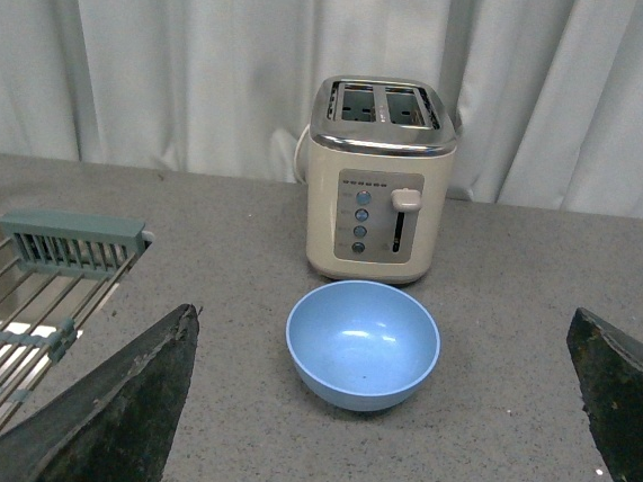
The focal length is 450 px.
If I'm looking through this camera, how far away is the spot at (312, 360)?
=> about 41.4 cm
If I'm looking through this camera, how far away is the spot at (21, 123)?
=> about 75.0 cm
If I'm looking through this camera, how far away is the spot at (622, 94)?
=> about 59.9 cm
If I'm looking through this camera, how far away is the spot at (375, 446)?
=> about 36.3 cm
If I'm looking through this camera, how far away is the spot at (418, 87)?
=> about 57.8 cm
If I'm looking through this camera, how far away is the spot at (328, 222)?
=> about 47.8 cm
